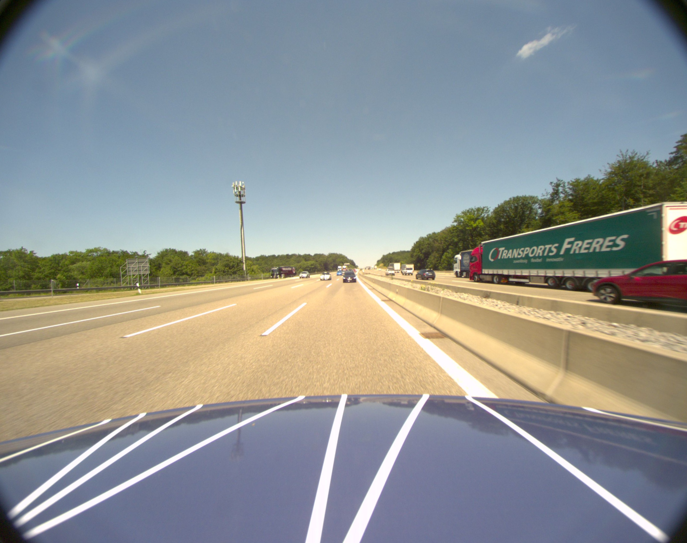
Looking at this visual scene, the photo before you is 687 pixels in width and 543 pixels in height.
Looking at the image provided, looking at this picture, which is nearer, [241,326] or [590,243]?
[241,326]

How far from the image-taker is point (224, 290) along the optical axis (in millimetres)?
22903

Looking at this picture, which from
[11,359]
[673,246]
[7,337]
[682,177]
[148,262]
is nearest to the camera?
[11,359]

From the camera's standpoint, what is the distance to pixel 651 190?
5974cm

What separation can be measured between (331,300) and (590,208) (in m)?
90.9

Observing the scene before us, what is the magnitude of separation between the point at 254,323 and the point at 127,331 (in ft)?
12.1

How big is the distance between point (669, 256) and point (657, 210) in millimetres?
1979

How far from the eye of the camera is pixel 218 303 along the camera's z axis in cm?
1375

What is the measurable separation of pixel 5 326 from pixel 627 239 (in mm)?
25625

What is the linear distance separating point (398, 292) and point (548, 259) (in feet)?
39.7

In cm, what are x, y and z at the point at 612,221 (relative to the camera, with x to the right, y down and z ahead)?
(1327, -261, 1195)

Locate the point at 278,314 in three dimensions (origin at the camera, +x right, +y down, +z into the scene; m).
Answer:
(-2.65, 1.61, 9.62)

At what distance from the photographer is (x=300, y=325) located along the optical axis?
7.51 metres

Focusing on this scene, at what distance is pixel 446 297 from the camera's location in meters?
9.05

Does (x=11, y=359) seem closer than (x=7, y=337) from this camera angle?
Yes

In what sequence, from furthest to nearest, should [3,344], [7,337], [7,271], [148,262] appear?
[7,271] → [148,262] → [7,337] → [3,344]

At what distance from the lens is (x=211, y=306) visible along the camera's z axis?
1256 centimetres

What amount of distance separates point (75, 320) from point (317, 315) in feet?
31.2

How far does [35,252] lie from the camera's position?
7435cm

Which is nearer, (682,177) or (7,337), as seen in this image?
(7,337)

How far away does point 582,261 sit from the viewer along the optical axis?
44.7 ft

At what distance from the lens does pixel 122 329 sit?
24.8 feet

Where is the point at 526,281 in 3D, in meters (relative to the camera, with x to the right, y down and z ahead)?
(14.37, 0.58, 19.11)
